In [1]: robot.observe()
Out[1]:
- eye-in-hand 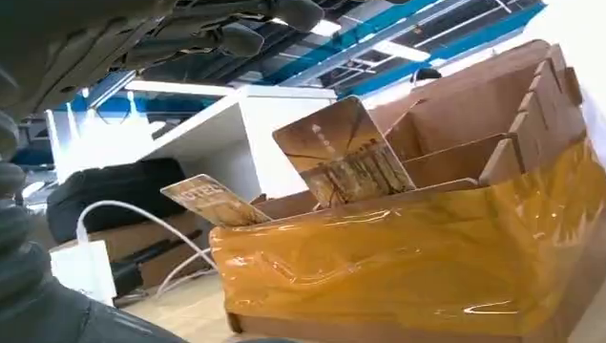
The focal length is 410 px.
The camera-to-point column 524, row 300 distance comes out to 14.1 centimetres.
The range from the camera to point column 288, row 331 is 23.8 centimetres.
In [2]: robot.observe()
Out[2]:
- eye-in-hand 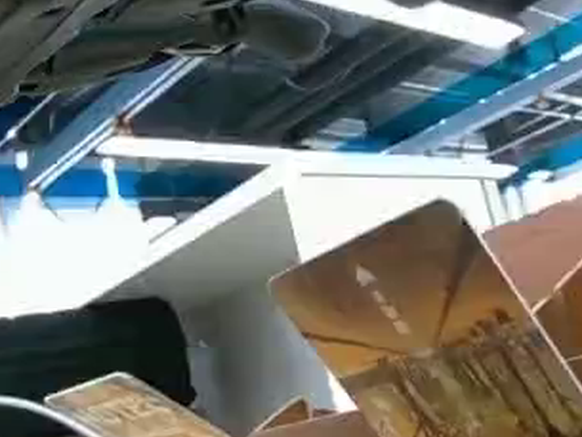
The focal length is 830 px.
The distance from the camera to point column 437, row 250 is 12.4 centimetres.
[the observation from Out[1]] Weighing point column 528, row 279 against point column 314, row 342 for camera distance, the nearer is point column 528, row 279.
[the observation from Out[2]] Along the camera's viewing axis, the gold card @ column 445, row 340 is 13.3 centimetres out.
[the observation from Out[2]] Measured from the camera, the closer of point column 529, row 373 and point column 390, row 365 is point column 529, row 373.
